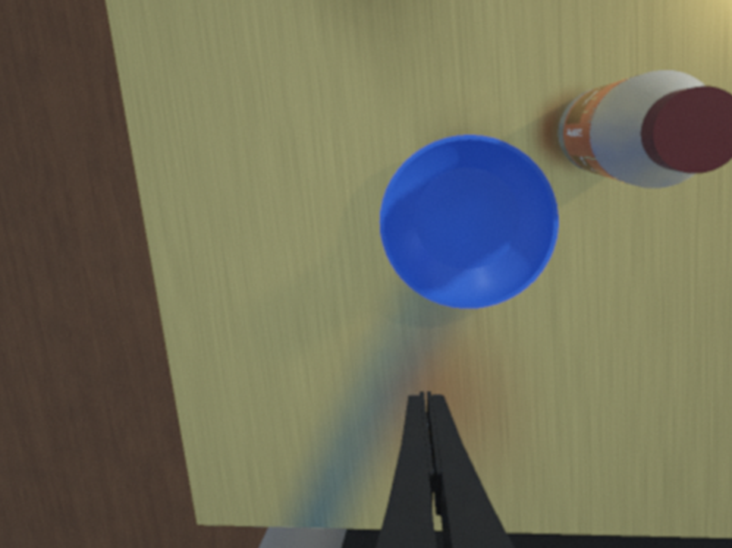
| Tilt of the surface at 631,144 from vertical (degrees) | 25 |
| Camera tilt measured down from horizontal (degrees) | 71 |
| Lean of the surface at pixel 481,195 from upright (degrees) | 90 |
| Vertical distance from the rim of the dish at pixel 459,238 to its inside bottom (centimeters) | 1.8 |
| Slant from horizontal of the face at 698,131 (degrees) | 0 |
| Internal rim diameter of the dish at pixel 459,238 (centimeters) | 9.7 |
